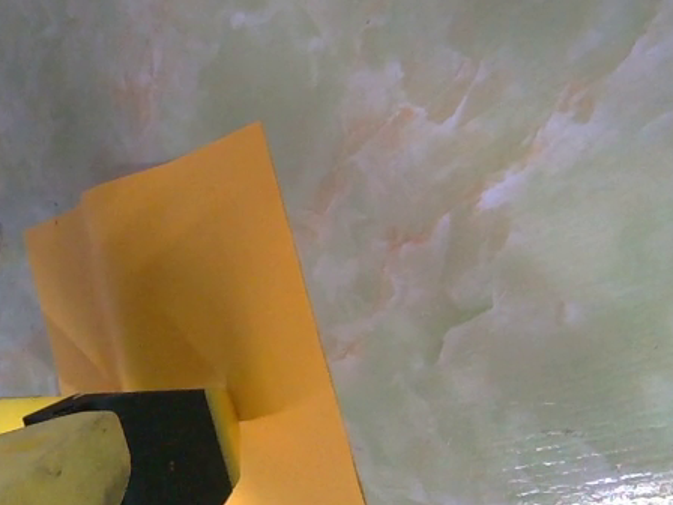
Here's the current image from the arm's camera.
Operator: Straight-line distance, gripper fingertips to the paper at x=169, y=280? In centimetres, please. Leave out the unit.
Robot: 18.0
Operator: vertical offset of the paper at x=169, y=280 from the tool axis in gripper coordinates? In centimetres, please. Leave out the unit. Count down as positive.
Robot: 5.8
